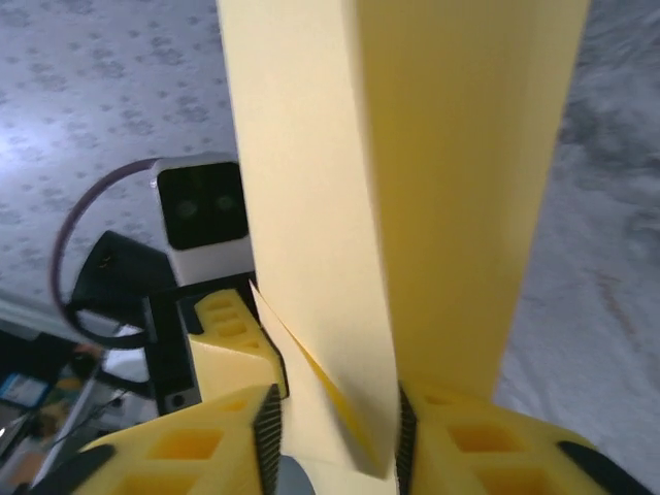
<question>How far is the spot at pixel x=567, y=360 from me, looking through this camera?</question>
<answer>I'd say 36.5 cm.</answer>
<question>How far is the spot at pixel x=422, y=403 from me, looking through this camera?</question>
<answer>I'd say 7.8 cm.</answer>
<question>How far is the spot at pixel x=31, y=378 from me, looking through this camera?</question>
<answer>I'd say 76.8 cm.</answer>
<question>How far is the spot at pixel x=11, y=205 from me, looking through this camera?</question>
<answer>I'd say 65.2 cm.</answer>
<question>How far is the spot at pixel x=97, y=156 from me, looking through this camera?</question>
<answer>I'd say 63.2 cm.</answer>
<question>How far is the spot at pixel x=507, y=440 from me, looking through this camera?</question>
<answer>I'd say 6.9 cm.</answer>
